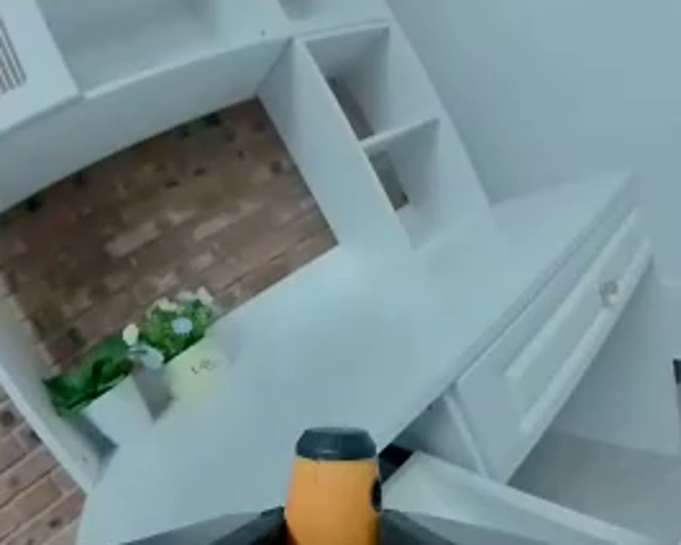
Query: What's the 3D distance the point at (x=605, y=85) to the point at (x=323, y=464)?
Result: About 42 inches.
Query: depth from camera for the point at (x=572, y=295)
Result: About 17 inches.
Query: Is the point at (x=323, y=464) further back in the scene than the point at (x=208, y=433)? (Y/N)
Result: N.
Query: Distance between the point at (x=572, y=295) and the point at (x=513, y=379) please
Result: About 6 inches.
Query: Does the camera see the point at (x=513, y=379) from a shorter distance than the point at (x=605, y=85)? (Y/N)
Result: Y.
